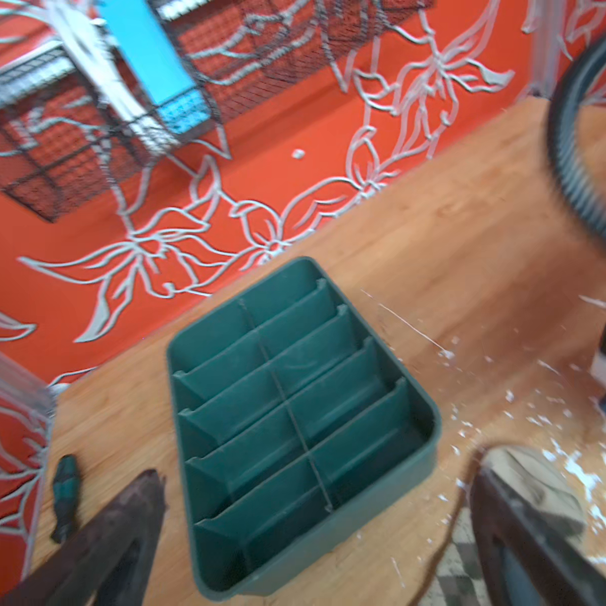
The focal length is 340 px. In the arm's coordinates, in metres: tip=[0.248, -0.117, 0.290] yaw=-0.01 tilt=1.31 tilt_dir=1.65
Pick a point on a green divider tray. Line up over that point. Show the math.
Green divider tray: at (274, 421)
Spot straight below the gripper: below the image
Offset right in the image ≈ -0.120 m
Offset up in the image ≈ 0.156 m
Image right, in the arm's axes = (cos(yaw), sin(yaw)) = (cos(-0.01), sin(-0.01)) = (1.000, -0.010)
Image up, in the arm's axes = (-sin(yaw), cos(yaw)) = (0.010, 1.000)
Move = offset right × image right + offset up × image up = -0.120 × (1.000, -0.010) + 0.156 × (0.010, 1.000) = (-0.118, 0.157) m
New position = tip + move = (0.248, -0.117) + (-0.118, 0.157) = (0.130, 0.040) m
Length of the move = √((-0.118)² + 0.157²) = 0.196 m
Lined up before the move (within 0.02 m)? 0.196 ≥ 0.02, so no
